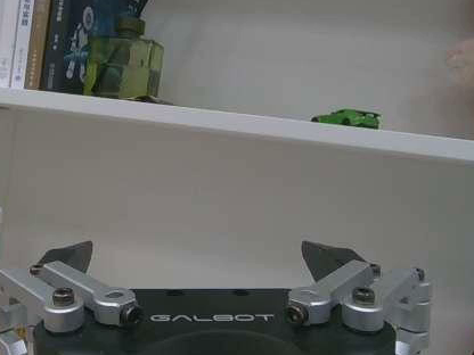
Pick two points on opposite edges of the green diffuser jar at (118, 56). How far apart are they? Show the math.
Actual size ~ 9.7 cm
Endpoints: (89, 53), (162, 62)
Size in the image = sqrt((162 - 89)**2 + (62 - 53)**2) = 74 px
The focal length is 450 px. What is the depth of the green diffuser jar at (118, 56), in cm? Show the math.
Depth = focal length * actual size / size in the image = 450 * 9.7 / 74 = 59.0 cm
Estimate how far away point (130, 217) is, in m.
0.70
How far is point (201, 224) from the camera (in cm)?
68.4
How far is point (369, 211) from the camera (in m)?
0.64
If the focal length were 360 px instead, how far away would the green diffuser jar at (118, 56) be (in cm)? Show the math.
Depth = focal length * actual size / size in the image = 360 * 9.7 / 74 = 47.2 cm
